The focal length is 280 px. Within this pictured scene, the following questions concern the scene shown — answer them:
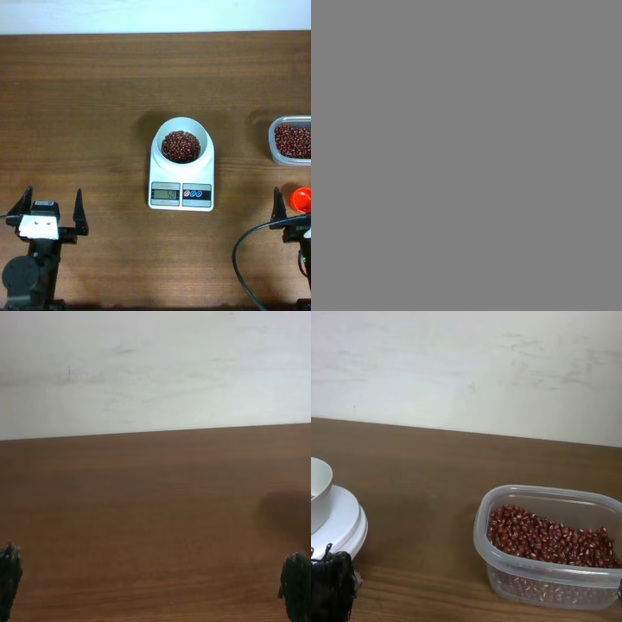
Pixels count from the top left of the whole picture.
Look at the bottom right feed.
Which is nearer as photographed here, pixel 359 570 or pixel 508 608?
pixel 508 608

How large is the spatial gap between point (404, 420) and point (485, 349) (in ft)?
0.782

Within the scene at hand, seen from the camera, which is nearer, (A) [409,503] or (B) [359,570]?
(B) [359,570]

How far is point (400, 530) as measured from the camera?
359 mm

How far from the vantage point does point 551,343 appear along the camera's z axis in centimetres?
52.0

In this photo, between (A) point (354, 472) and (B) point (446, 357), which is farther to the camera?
(B) point (446, 357)

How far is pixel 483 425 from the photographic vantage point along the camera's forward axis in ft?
2.039

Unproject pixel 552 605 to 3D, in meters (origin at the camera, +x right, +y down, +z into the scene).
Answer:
(0.082, 0.133, 0.260)

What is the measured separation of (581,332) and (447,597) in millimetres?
498

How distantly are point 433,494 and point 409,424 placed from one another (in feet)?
0.896

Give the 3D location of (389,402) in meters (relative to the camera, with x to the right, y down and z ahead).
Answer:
(-0.168, -0.141, 0.632)

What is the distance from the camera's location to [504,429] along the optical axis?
0.618m

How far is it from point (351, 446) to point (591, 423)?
0.487m

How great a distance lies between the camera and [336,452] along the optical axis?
0.532 meters

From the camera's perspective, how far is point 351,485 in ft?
1.451

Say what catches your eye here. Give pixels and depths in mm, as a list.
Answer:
- tub (565, 569): 214 mm

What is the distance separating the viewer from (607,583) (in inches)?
8.30

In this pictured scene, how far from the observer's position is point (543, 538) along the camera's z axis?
282mm
